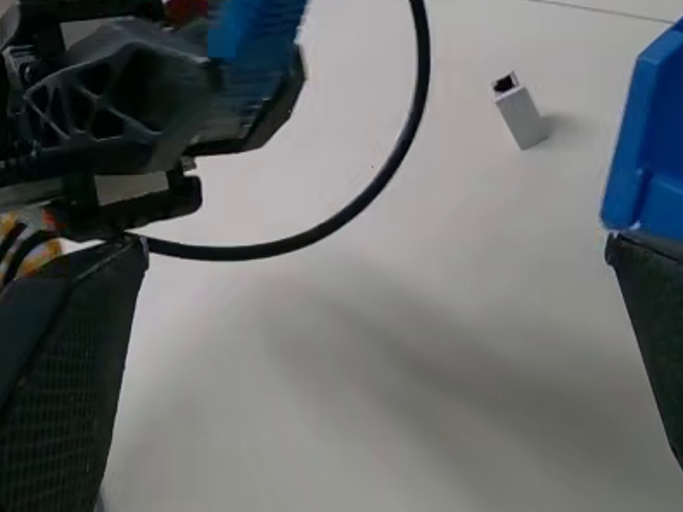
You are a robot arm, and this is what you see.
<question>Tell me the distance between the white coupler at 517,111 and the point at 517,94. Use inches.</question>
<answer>About 0.4 in</answer>
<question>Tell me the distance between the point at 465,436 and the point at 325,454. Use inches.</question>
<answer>About 2.5 in</answer>
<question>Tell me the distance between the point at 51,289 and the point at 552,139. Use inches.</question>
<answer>About 12.1 in</answer>
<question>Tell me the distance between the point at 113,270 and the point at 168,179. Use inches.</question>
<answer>About 3.2 in</answer>
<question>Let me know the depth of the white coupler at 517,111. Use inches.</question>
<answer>About 13.2 in</answer>
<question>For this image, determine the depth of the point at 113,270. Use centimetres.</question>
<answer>About 8.7 cm</answer>
